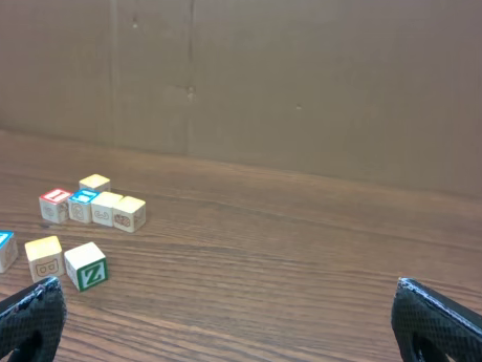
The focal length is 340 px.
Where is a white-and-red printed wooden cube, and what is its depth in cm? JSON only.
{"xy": [53, 204], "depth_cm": 41.4}
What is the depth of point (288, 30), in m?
0.534
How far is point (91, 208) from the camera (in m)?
0.424
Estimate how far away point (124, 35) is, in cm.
58.1
